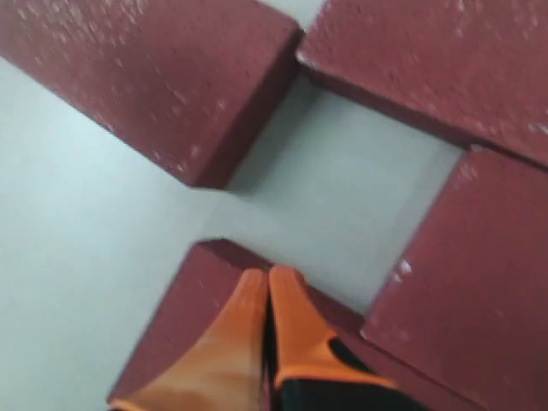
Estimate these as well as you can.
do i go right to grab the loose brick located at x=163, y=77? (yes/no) No
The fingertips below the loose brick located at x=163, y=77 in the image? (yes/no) Yes
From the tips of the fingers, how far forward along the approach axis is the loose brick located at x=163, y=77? Roughly 0.154 m
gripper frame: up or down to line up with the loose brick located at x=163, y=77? Up
